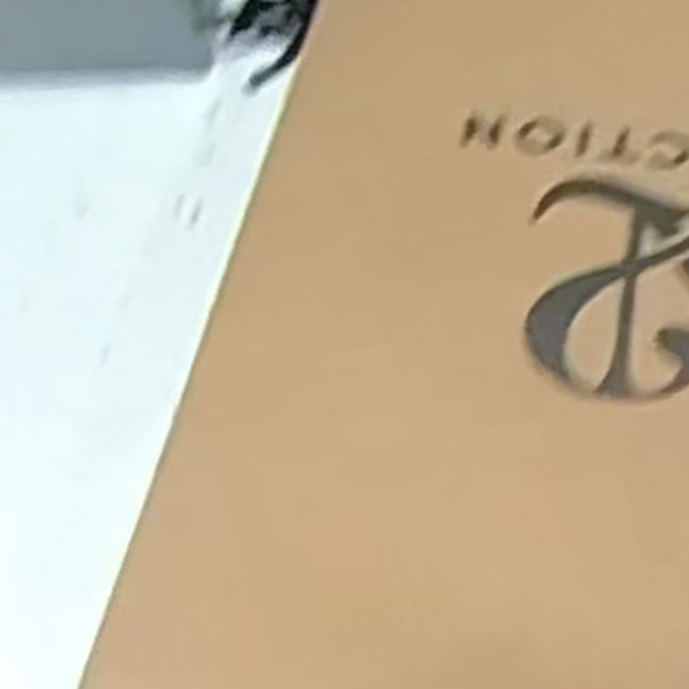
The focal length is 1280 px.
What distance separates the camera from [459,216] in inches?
19.21

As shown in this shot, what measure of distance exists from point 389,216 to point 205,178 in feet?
0.444

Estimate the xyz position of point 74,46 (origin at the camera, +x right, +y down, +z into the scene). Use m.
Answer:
(-0.129, -0.144, 0.674)

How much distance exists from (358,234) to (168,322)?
13.9 centimetres

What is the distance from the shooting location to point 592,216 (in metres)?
0.475

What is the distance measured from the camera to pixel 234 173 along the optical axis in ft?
1.969

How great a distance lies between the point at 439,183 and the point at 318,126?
5.1 cm

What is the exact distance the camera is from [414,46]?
20.49 inches

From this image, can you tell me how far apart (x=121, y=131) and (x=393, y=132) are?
0.190 metres

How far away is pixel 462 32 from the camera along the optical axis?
0.525 metres

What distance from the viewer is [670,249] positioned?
46.1cm

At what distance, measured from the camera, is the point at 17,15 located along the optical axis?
659 mm

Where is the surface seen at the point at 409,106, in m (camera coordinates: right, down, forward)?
(0.026, -0.091, 0.508)

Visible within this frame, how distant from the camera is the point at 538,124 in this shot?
19.74 inches

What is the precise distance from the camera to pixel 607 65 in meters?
0.520

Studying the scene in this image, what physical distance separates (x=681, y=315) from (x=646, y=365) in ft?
0.084

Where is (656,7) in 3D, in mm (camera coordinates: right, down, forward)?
(128, -137, 529)
